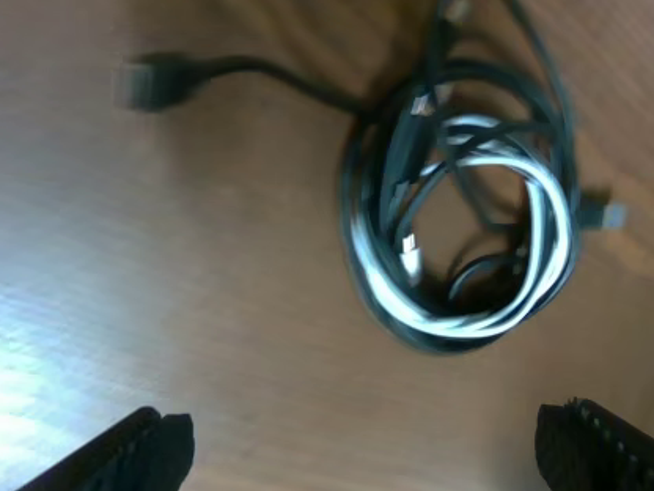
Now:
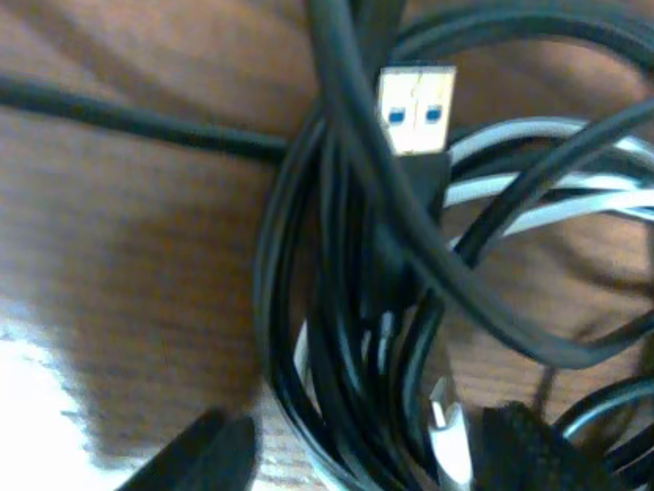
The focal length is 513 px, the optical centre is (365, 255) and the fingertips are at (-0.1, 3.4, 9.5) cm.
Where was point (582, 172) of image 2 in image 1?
[491, 147]
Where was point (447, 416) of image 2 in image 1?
[410, 250]
